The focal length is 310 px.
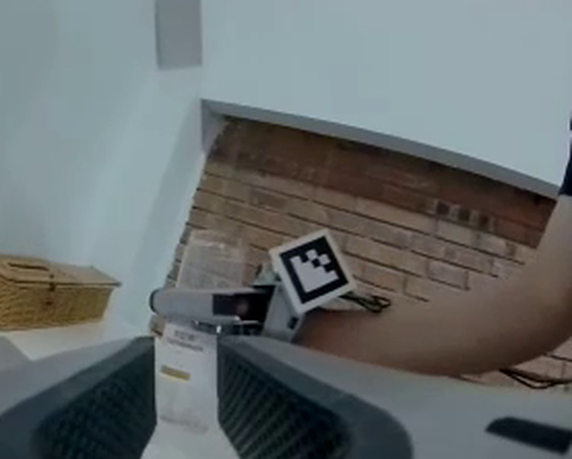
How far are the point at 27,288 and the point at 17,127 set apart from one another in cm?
29.7

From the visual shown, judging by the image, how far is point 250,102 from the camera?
0.810 meters

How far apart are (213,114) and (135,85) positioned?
0.268 m

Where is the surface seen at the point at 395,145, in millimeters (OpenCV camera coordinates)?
(297, -215, 832)

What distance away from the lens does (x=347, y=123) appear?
795 millimetres

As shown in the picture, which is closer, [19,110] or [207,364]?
[207,364]

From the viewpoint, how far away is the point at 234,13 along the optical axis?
0.844 meters

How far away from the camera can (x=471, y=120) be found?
0.781 metres

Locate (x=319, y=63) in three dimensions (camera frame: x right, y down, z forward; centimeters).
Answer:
(11.0, -45.4, 81.4)

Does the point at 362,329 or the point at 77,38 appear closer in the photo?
the point at 362,329

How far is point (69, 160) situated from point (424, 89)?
90.8 centimetres

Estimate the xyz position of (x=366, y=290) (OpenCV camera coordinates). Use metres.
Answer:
(0.221, 0.166, 0.880)

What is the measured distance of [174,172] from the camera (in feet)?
2.618

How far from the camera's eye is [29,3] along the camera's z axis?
32.9 centimetres

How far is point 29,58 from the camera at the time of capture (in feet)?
1.233

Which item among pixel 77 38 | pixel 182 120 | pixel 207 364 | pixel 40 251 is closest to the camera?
pixel 207 364

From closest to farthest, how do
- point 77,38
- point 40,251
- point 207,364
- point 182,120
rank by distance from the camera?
point 207,364 → point 77,38 → point 40,251 → point 182,120

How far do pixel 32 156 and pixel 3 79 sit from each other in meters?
0.163

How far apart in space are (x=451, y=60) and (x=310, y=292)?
85.3 centimetres

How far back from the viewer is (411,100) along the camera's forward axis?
79.3cm

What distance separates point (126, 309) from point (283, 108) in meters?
0.688

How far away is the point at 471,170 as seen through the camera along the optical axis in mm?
835
